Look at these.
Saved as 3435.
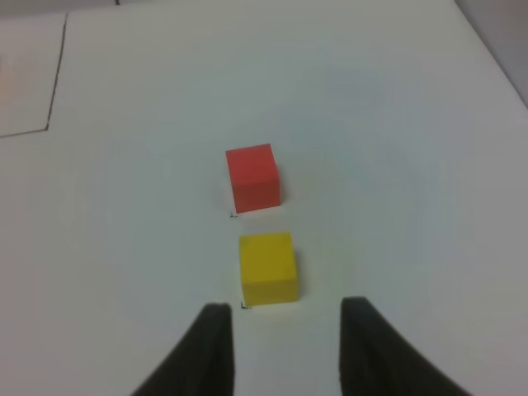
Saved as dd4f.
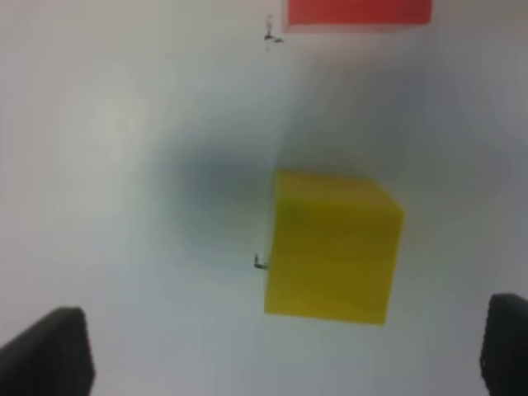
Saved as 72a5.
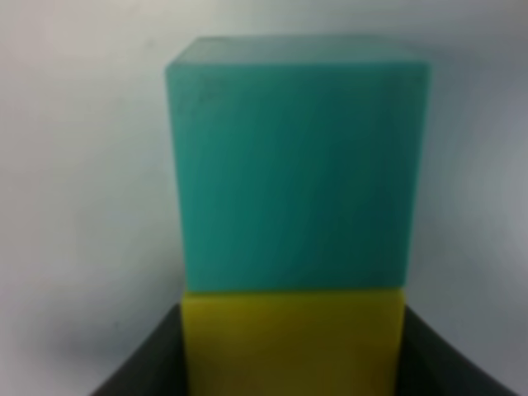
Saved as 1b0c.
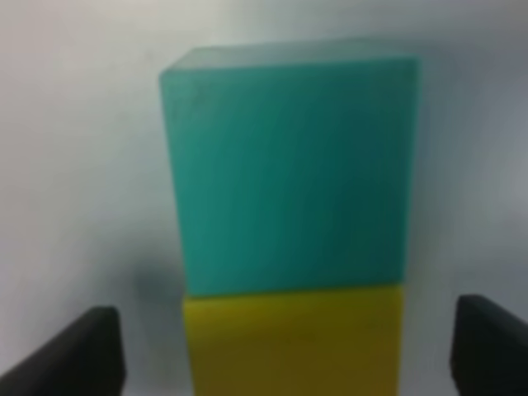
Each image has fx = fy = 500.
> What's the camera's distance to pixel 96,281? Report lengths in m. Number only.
0.131
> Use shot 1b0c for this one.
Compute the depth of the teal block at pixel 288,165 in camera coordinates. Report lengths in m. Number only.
0.087
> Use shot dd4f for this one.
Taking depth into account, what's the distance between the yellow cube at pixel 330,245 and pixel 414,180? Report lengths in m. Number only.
0.055
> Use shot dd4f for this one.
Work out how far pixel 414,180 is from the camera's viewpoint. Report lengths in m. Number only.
0.188
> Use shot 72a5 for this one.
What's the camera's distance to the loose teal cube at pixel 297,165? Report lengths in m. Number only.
0.087
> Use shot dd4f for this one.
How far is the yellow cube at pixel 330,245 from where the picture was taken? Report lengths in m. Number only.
0.153
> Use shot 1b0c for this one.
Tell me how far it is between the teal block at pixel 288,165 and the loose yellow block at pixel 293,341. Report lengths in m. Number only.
0.037
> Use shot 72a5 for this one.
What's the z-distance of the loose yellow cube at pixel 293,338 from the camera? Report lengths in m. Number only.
0.102
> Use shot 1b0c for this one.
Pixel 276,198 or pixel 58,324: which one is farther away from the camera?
pixel 58,324
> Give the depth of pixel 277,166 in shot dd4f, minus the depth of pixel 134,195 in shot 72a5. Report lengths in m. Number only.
0.065
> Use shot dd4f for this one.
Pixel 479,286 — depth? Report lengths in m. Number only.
0.197
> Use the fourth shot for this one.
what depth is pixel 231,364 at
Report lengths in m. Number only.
0.101
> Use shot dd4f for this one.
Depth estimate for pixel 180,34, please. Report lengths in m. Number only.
0.177
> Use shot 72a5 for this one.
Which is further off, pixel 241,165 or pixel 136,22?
pixel 136,22
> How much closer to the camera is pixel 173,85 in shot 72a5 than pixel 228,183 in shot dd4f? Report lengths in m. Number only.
0.109
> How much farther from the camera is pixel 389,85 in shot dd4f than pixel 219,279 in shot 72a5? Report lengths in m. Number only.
0.084
